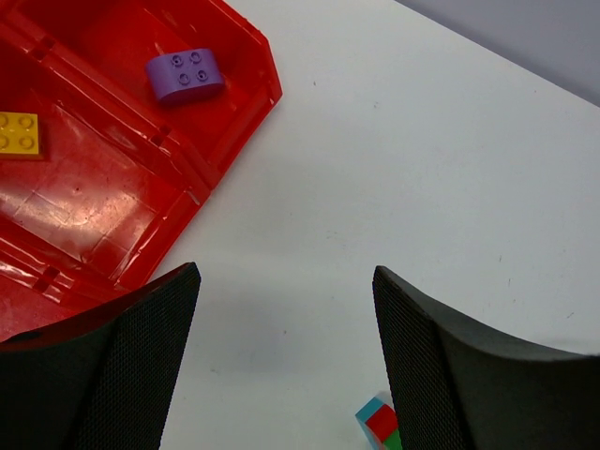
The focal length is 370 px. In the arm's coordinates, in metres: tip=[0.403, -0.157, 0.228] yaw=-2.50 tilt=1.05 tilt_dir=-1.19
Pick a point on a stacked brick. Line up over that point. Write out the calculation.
Stacked brick: at (380, 422)
Going straight down, the gripper lands at: (199, 269)
Error right in the picture ≈ 0.189 m
Error up in the picture ≈ -0.156 m
Picture right, in the arm's axes = (cos(yaw), sin(yaw)) = (cos(-2.50), sin(-2.50)) = (-0.801, -0.598)
Picture up, in the arm's axes = (-sin(yaw), cos(yaw)) = (0.598, -0.801)
Move = error right * picture right + error up * picture up = 0.189 * (-0.801, -0.598) + (-0.156) * (0.598, -0.801) = (-0.245, 0.012) m
New position = tip + move = (0.403, -0.157) + (-0.245, 0.012) = (0.158, -0.145) m
Length of the move = sqrt((-0.245)^2 + 0.012^2) = 0.245 m
Lined up already (within 0.02 m)? 0.245 >= 0.02, so no
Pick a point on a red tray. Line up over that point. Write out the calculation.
Red tray: at (112, 216)
Going straight down, the gripper lands at: (199, 269)
Error right in the picture ≈ -0.076 m
Error up in the picture ≈ 0.044 m
Picture right, in the arm's axes = (cos(yaw), sin(yaw)) = (cos(-2.50), sin(-2.50)) = (-0.801, -0.598)
Picture up, in the arm's axes = (-sin(yaw), cos(yaw)) = (0.598, -0.801)
Move = error right * picture right + error up * picture up = -0.076 * (-0.801, -0.598) + 0.044 * (0.598, -0.801) = (0.087, 0.010) m
New position = tip + move = (0.403, -0.157) + (0.087, 0.010) = (0.490, -0.147) m
Length of the move = sqrt(0.087^2 + 0.010^2) = 0.088 m
Lined up already (within 0.02 m)? 0.088 >= 0.02, so no
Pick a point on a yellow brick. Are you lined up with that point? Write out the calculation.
Yellow brick: at (19, 133)
Going straight down, the gripper lands at: (199, 269)
Error right in the picture ≈ -0.142 m
Error up in the picture ≈ 0.100 m
Picture right, in the arm's axes = (cos(yaw), sin(yaw)) = (cos(-2.50), sin(-2.50)) = (-0.801, -0.598)
Picture up, in the arm's axes = (-sin(yaw), cos(yaw)) = (0.598, -0.801)
Move = error right * picture right + error up * picture up = -0.142 * (-0.801, -0.598) + 0.100 * (0.598, -0.801) = (0.174, 0.005) m
New position = tip + move = (0.403, -0.157) + (0.174, 0.005) = (0.577, -0.152) m
Length of the move = sqrt(0.174^2 + 0.005^2) = 0.174 m
Lined up (within 0.02 m)? 0.174 >= 0.02, so no
